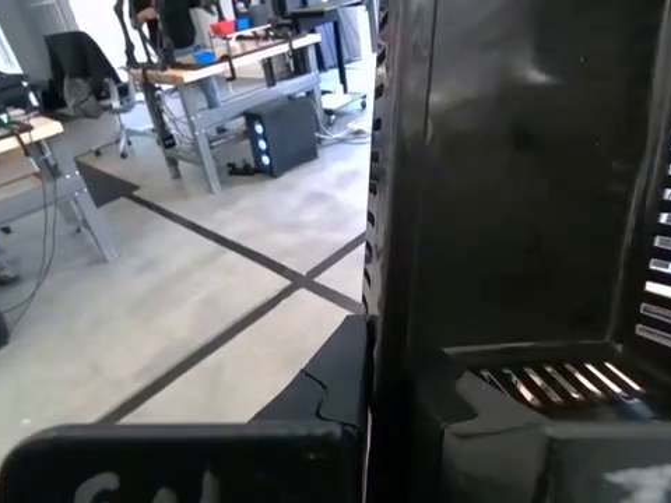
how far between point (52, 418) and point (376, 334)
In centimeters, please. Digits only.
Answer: 208.8
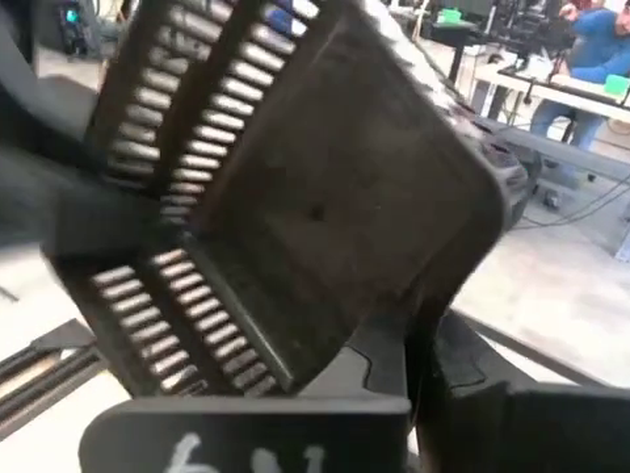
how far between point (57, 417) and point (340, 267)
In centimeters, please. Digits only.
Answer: 49.8
